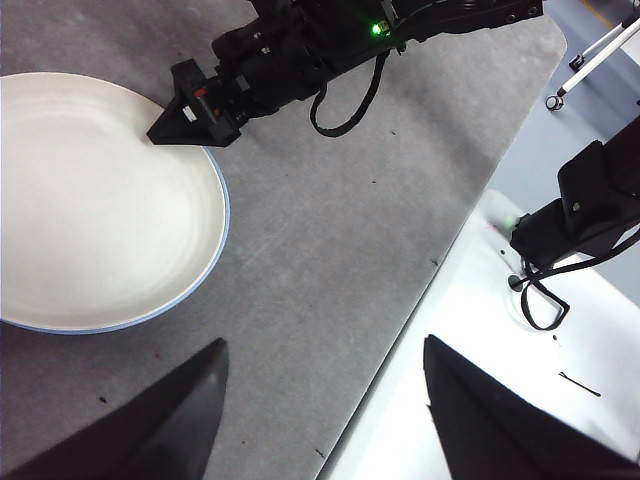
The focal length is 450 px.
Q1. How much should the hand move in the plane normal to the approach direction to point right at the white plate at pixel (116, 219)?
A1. left by 0.157 meters, then down by 0.033 meters

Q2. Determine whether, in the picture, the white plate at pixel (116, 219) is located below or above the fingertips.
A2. above

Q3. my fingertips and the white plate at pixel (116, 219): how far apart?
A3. 0.270 meters

